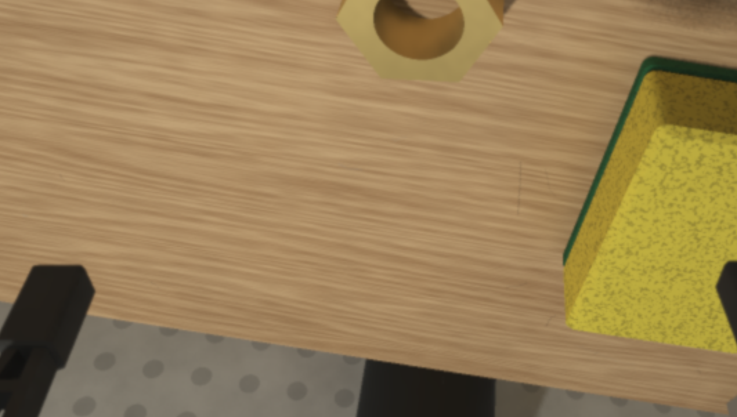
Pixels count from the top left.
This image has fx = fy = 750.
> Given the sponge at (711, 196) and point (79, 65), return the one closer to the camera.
the sponge at (711, 196)
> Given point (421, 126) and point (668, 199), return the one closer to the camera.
point (668, 199)
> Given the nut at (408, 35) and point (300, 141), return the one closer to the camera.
the nut at (408, 35)
